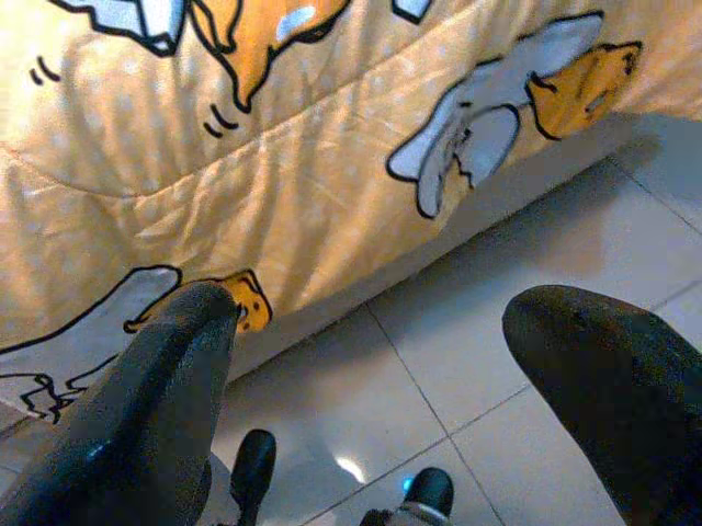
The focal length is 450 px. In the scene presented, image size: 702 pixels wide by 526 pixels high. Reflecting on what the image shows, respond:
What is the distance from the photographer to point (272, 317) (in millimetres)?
505

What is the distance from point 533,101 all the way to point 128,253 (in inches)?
17.22

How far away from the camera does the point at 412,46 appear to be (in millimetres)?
374

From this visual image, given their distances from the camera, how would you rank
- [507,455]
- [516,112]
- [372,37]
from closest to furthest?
[372,37], [516,112], [507,455]

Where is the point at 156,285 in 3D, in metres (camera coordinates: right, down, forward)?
(-0.182, 0.025, 0.416)

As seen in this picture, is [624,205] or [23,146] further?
[624,205]

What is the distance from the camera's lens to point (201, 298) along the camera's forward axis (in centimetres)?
8.9

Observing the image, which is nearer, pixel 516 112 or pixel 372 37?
pixel 372 37

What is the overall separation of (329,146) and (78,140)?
19.5 centimetres

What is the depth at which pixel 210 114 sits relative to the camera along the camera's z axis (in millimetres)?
349

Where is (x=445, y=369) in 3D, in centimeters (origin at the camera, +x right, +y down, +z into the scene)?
(15.6, 18.3, 73.1)

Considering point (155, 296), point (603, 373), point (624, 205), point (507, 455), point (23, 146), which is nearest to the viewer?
point (603, 373)

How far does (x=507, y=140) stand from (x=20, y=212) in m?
0.472

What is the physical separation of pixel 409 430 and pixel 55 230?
0.566 meters

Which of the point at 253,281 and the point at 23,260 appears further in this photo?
the point at 253,281

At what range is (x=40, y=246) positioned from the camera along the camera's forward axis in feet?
1.096

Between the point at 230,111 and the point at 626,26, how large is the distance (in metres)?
0.419

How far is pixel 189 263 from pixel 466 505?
527mm

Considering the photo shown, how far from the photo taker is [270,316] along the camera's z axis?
50.1 centimetres

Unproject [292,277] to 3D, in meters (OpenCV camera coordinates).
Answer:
(-0.064, 0.021, 0.486)

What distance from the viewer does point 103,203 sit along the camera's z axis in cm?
34.0

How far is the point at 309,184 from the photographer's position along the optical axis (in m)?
0.418

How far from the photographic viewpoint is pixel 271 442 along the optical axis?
0.702 metres
